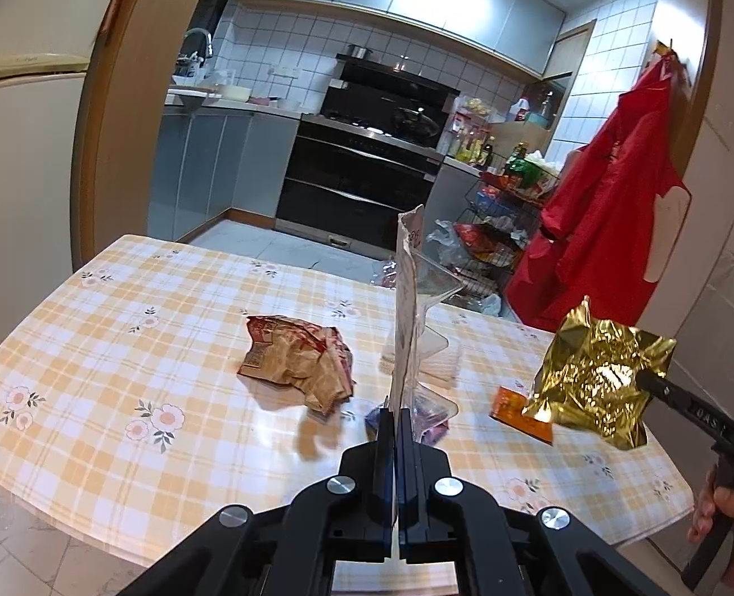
The red apron @ [608, 208] further away than the crumpled red-brown wrapper @ [299, 362]? Answer yes or no. Answer: Yes.
What depth would a depth sensor at the camera report for the point at [414, 560]? Answer: About 2.5in.
From this vantage point, how far off is the yellow plaid floral cloth @ [113, 348]? Answer: About 14.3in.
From the camera, how far is the point at [365, 586]? Answer: About 8.7in.
Would you say the point at [301, 244] sits under 60in away from the camera? Answer yes or no. Answer: No.
The point at [576, 321] vs the point at [370, 216], which is nearer the lens? Answer: The point at [576, 321].
